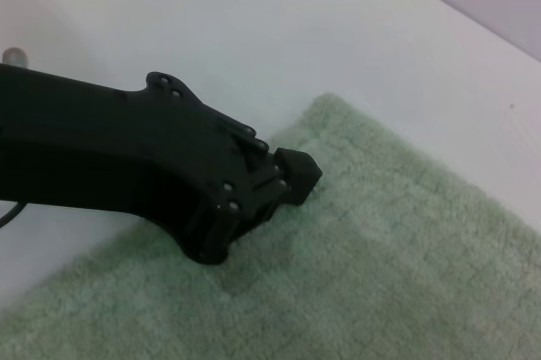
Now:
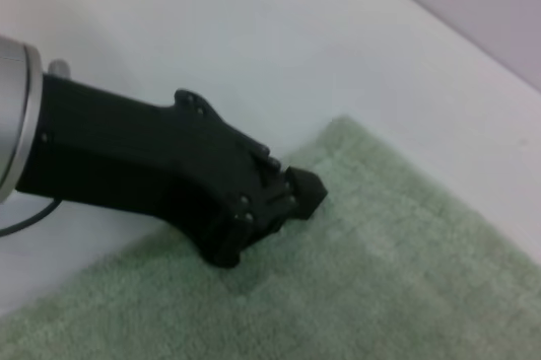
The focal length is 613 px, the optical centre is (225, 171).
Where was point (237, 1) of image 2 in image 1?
out of view
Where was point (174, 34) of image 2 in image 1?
[145, 19]
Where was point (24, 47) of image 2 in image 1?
out of view
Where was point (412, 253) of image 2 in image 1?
[409, 234]
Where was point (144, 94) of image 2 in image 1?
[115, 84]
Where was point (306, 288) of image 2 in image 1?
[295, 280]
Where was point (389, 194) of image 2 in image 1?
[380, 173]
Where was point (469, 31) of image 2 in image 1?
out of view
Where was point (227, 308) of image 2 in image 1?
[211, 307]
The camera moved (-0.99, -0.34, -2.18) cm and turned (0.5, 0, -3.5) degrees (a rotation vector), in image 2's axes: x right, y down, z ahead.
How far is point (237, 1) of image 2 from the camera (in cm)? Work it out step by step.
Match in image 1: out of view, so can't triangulate
Estimated depth ~ 42.0 cm
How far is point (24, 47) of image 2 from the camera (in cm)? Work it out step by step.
Match in image 1: out of view, so can't triangulate
Estimated depth ~ 21.1 cm
